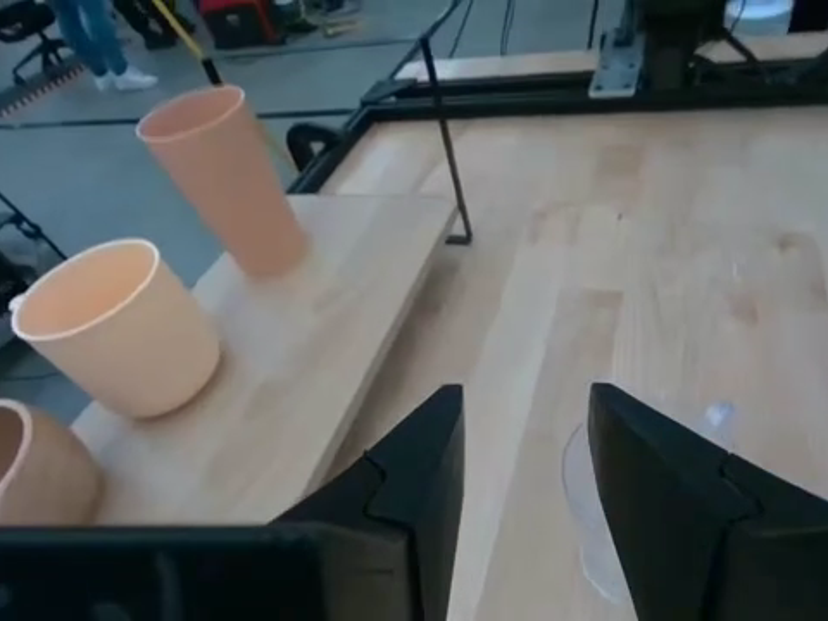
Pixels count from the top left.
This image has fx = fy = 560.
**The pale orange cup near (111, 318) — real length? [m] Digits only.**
0.113

